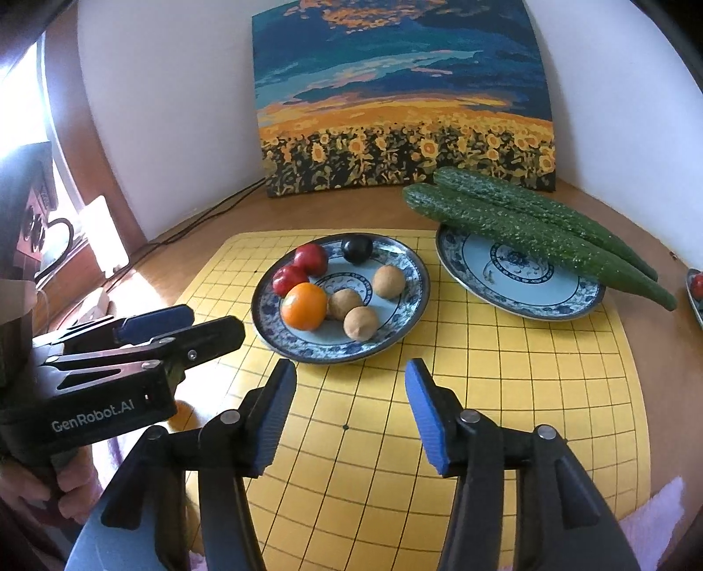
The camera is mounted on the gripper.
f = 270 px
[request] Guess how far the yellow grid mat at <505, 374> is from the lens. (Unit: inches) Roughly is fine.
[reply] 6
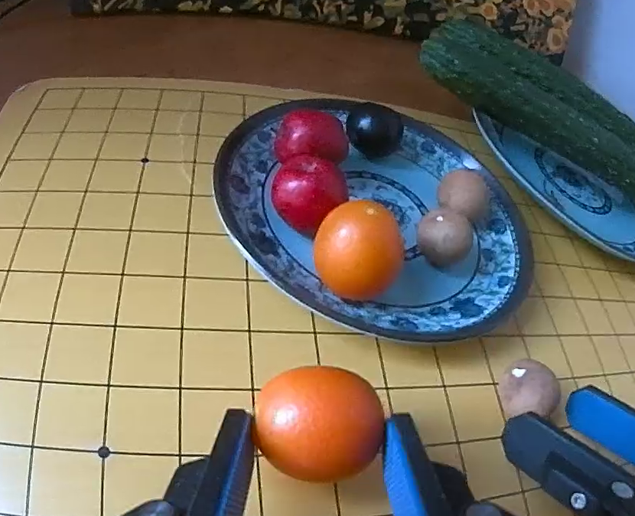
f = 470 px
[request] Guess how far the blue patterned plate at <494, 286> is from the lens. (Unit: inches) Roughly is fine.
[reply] 8
